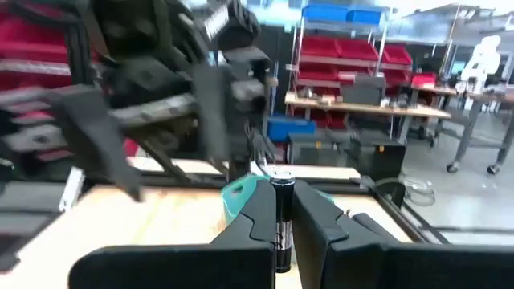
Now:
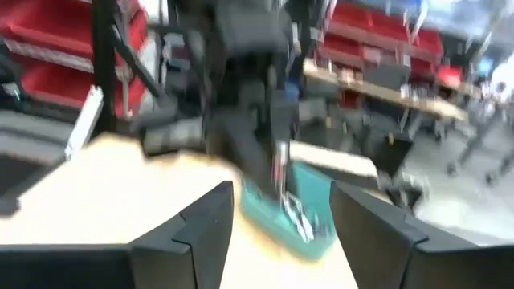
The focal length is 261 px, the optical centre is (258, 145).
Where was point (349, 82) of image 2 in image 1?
[330, 102]
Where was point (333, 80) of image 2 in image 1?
[315, 103]
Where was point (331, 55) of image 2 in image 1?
[309, 84]
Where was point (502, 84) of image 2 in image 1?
[473, 78]
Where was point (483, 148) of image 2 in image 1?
[474, 140]
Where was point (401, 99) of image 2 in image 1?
[381, 108]
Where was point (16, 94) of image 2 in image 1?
[10, 163]
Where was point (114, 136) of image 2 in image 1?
[105, 187]
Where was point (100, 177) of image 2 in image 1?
[94, 224]
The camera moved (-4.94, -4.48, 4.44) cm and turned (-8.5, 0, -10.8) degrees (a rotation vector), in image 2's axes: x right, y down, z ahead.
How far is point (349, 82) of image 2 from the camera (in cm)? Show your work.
In image 1: (330, 102)
Lens distortion: small
With the camera's turn undone = (330, 102) rotated by (8.5, 0, 10.8) degrees = (343, 76)
Shift in x = 343 - 349 = -6 px, too small to triangulate
Depth by eye ~ 280.5 cm
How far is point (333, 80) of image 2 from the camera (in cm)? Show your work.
In image 1: (315, 103)
Lens distortion: small
With the camera's turn undone = (315, 103) rotated by (8.5, 0, 10.8) degrees = (328, 74)
Shift in y = 74 - 80 = -6 px, too small to triangulate
Depth by eye ~ 278.3 cm
